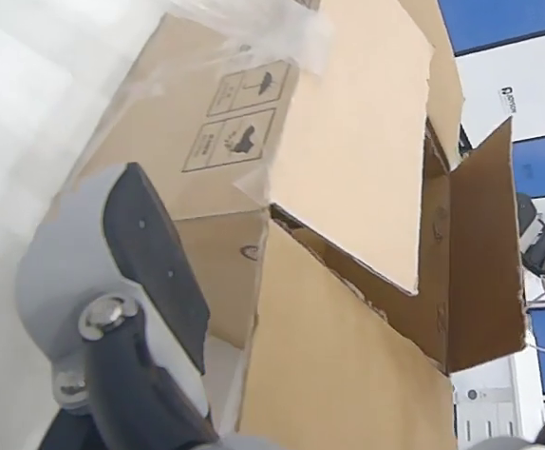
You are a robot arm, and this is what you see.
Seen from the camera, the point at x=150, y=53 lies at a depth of 0.35 m.
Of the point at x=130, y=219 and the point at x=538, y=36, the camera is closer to the point at x=130, y=219.
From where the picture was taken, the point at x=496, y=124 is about 3.70 m away.
